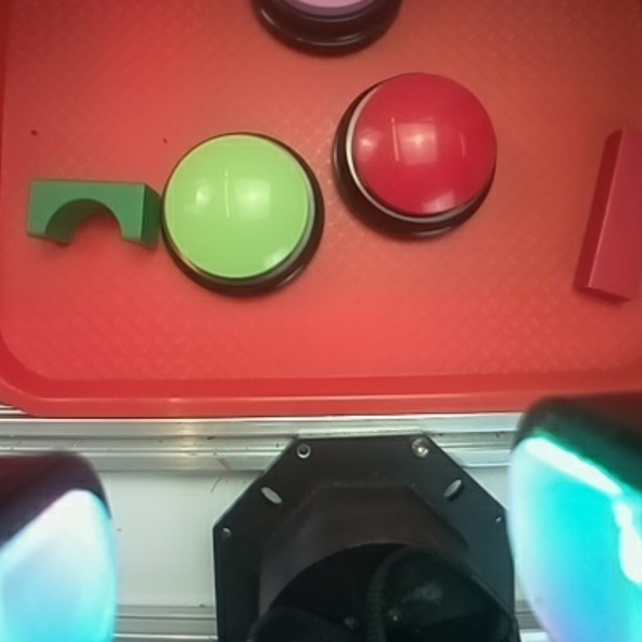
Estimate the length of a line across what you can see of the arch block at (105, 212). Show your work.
Real size ≈ 6.4 cm
Endpoints: (29, 211), (159, 214)
Size in pixels = √((159 - 29)² + (214 - 211)²) = 130 px
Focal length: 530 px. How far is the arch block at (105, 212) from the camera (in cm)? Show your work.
Distance from the camera = focal length · real size / size in pixels = 530 · 6.4 / 130 = 26.1 cm
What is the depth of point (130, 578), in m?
0.28
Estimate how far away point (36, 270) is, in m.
0.29
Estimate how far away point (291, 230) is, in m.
0.26
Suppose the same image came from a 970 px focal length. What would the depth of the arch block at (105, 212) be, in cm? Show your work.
Distance from the camera = focal length · real size / size in pixels = 970 · 6.4 / 130 = 47.8 cm
